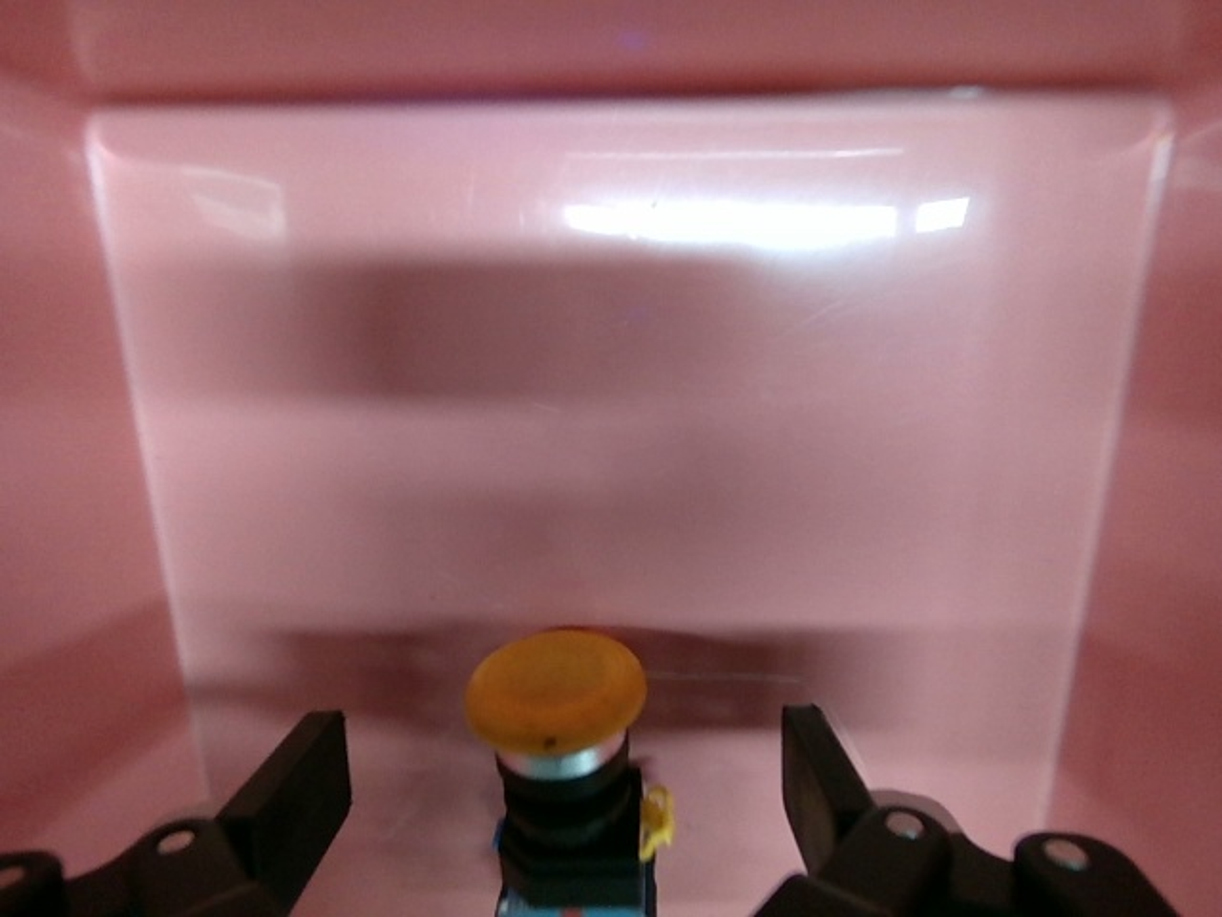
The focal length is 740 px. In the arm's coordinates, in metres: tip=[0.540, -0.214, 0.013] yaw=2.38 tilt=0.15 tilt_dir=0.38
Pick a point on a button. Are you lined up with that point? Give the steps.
Button: at (556, 698)
Going straight down, the gripper lands at: (566, 730)
Error right in the image ≈ 0.000 m
Error up in the image ≈ 0.012 m
Image right, in the arm's axes = (cos(yaw), sin(yaw)) = (cos(2.38), sin(2.38)) = (-0.724, 0.690)
Image up, in the arm's axes = (-sin(yaw), cos(yaw)) = (-0.690, -0.724)
Move = error right × image right + error up × image up = 0.000 × (-0.724, 0.690) + 0.012 × (-0.690, -0.724) = (-0.008, -0.009) m
New position = tip + move = (0.540, -0.214) + (-0.008, -0.009) = (0.532, -0.223) m
Length of the move = √((-0.008)² + (-0.009)²) = 0.012 m
Lined up (within 0.02 m)? 0.012 < 0.02, so yes
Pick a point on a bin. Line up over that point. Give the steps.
Bin: at (631, 383)
Going straight down, the gripper lands at: (566, 730)
Error right in the image ≈ 0.015 m
Error up in the image ≈ 0.075 m
Image right, in the arm's axes = (cos(yaw), sin(yaw)) = (cos(2.38), sin(2.38)) = (-0.724, 0.690)
Image up, in the arm's axes = (-sin(yaw), cos(yaw)) = (-0.690, -0.724)
Move = error right × image right + error up × image up = 0.015 × (-0.724, 0.690) + 0.075 × (-0.690, -0.724) = (-0.063, -0.044) m
New position = tip + move = (0.540, -0.214) + (-0.063, -0.044) = (0.477, -0.258) m
Length of the move = √((-0.063)² + (-0.044)²) = 0.077 m
Lined up before the move (within 0.02 m)? 0.077 ≥ 0.02, so no
